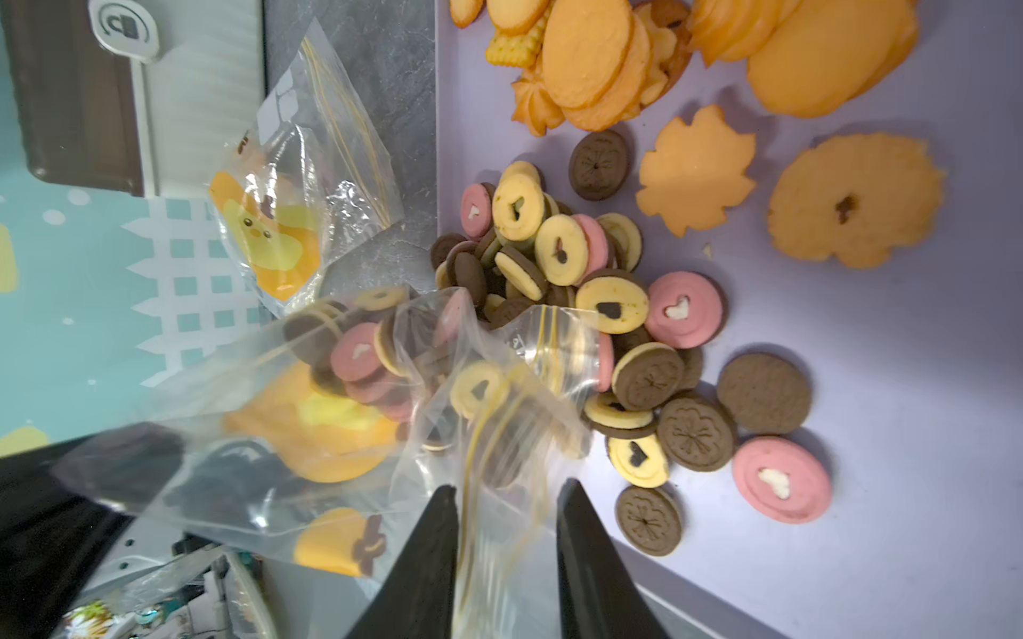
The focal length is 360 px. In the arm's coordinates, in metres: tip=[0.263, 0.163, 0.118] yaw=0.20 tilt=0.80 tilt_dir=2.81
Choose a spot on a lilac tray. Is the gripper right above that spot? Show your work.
Lilac tray: pixel (903, 338)
Spot straight below the gripper: (636, 415)
Error right in the image ≈ 0.081 m
Error up in the image ≈ 0.040 m
Image right, in the arm's axes = (cos(yaw), sin(yaw)) = (cos(0.20), sin(0.20)) = (0.980, 0.199)
Image up, in the arm's axes = (-sin(yaw), cos(yaw)) = (-0.199, 0.980)
Move = error right × image right + error up × image up = 0.081 × (0.980, 0.199) + 0.040 × (-0.199, 0.980) = (0.071, 0.055) m
Target = tip + move = (0.263, 0.163) + (0.071, 0.055) = (0.334, 0.218) m
Length of the move = √(0.071² + 0.055²) = 0.090 m
Lined up (within 0.02 m)? 0.090 ≥ 0.02, so no
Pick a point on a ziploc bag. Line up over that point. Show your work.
Ziploc bag: pixel (303, 191)
Spot straight below the gripper: (636, 415)
Error right in the image ≈ -0.311 m
Error up in the image ≈ 0.129 m
Image right, in the arm's axes = (cos(yaw), sin(yaw)) = (cos(0.20), sin(0.20)) = (0.980, 0.199)
Image up, in the arm's axes = (-sin(yaw), cos(yaw)) = (-0.199, 0.980)
Move = error right × image right + error up × image up = -0.311 × (0.980, 0.199) + 0.129 × (-0.199, 0.980) = (-0.330, 0.065) m
Target = tip + move = (0.263, 0.163) + (-0.330, 0.065) = (-0.067, 0.228) m
Length of the move = √((-0.330)² + 0.065²) = 0.336 m
Lined up already (within 0.02 m)? 0.336 ≥ 0.02, so no
